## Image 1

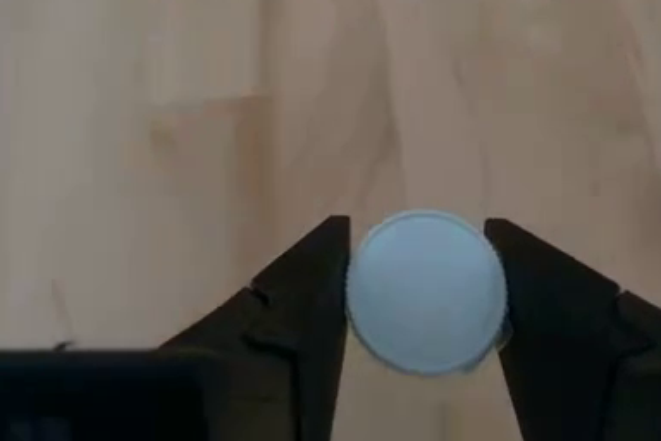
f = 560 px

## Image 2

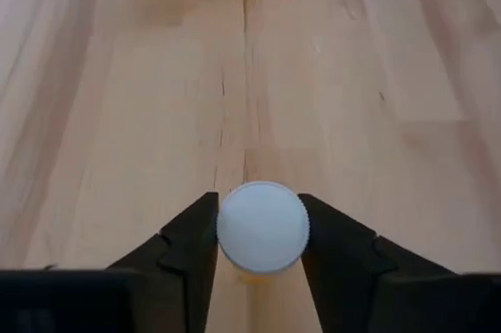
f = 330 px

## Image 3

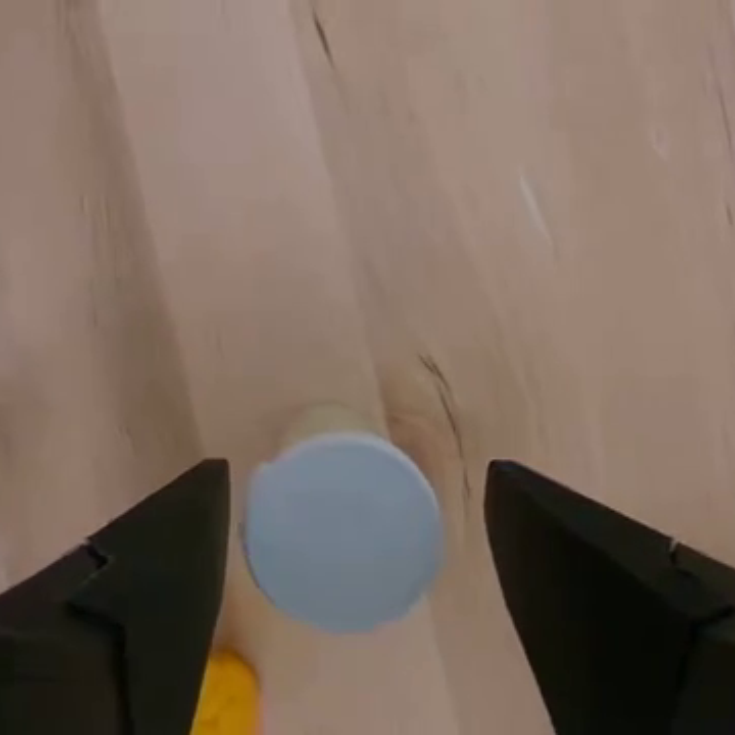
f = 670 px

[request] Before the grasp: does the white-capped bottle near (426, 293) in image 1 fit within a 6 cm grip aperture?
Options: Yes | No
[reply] Yes
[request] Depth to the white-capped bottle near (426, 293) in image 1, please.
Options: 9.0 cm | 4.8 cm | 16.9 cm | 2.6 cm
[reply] 9.0 cm
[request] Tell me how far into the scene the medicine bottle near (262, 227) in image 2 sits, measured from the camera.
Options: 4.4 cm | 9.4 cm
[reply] 9.4 cm
